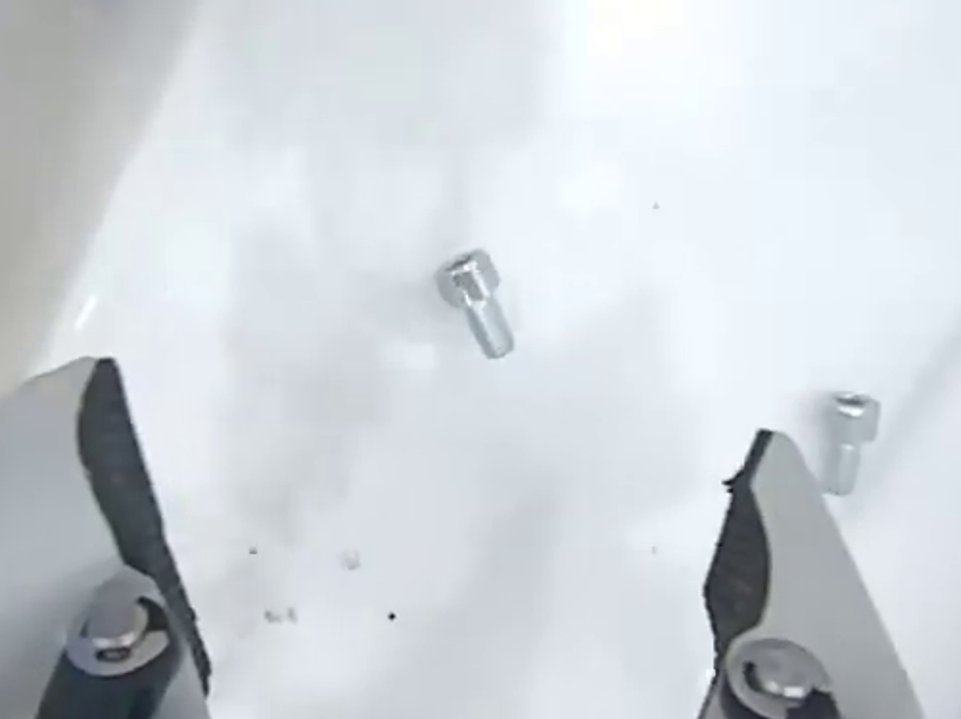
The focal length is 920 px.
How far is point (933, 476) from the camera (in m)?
0.210
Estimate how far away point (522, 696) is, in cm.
21.7
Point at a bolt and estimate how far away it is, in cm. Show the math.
Position in the image: (463, 278)
Edge pixels: (457, 258), (506, 356)
Size in the image = sqrt((506 - 457)^2 + (356 - 258)^2) = 110 px
Actual size: about 2.4 cm
Depth = focal length * actual size / size in the image = 920 * 2.4 / 110 = 20.1 cm
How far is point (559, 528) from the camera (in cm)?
20.9
